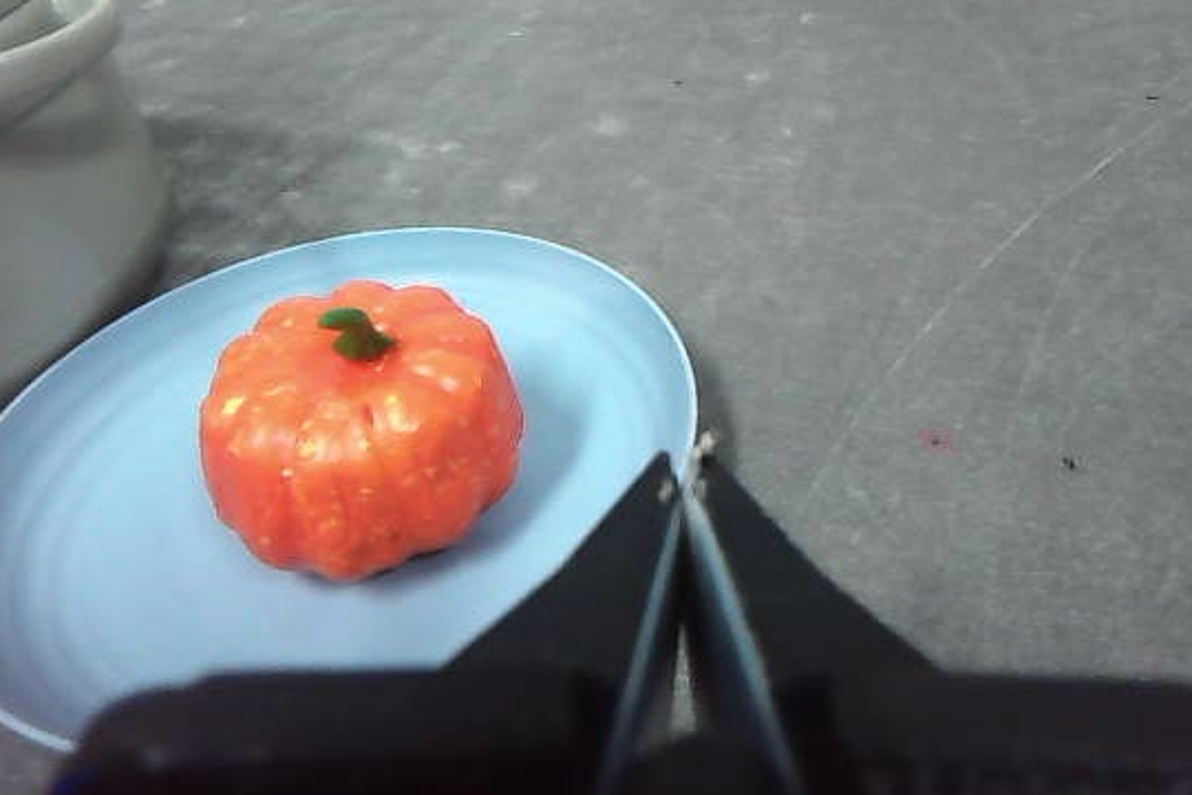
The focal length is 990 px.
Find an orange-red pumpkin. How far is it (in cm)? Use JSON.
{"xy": [363, 425], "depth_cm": 23.5}
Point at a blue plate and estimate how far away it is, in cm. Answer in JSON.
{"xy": [93, 511], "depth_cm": 28.5}
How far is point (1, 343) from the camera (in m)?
0.289
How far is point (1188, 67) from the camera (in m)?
0.487
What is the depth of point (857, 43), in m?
0.537
